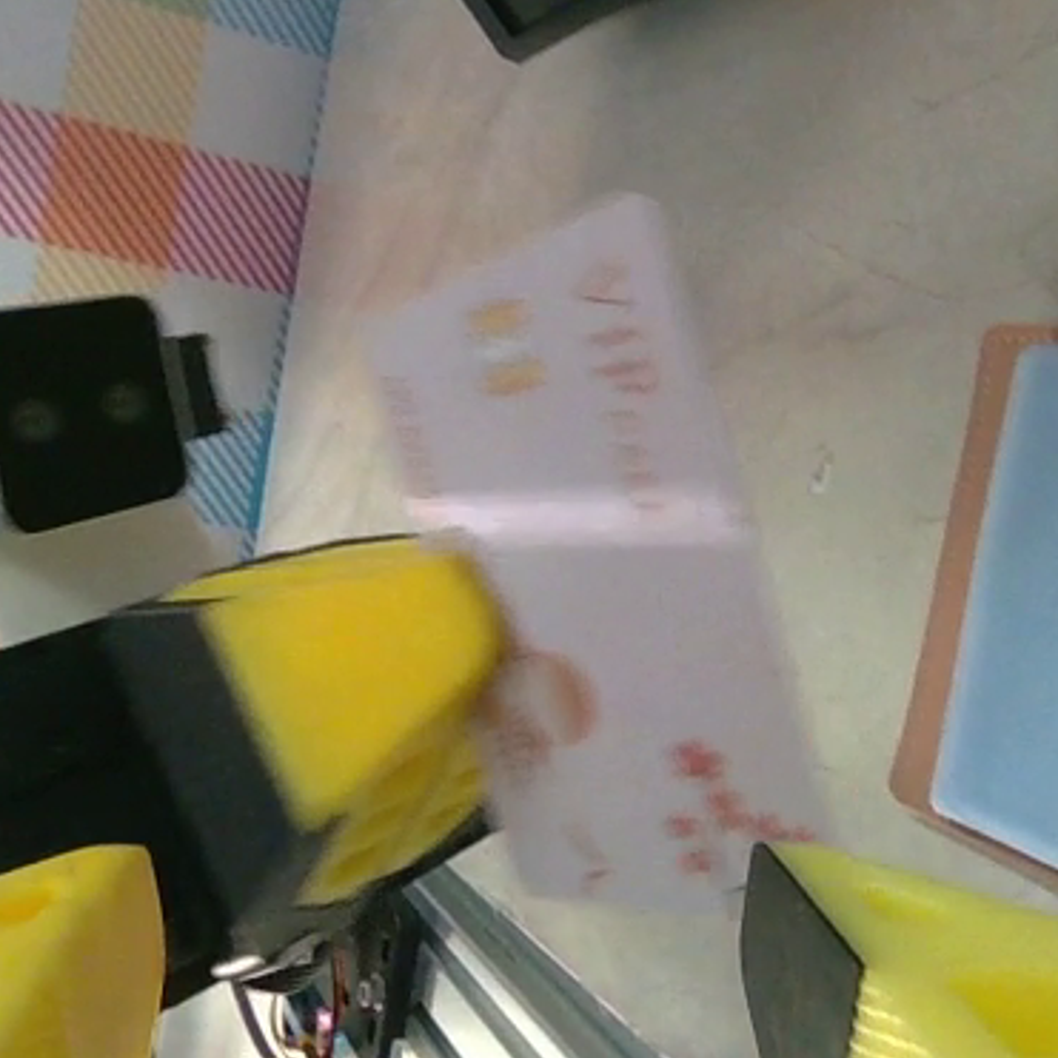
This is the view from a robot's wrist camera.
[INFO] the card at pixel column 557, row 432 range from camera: 136 millimetres.
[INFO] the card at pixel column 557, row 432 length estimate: 82 millimetres.
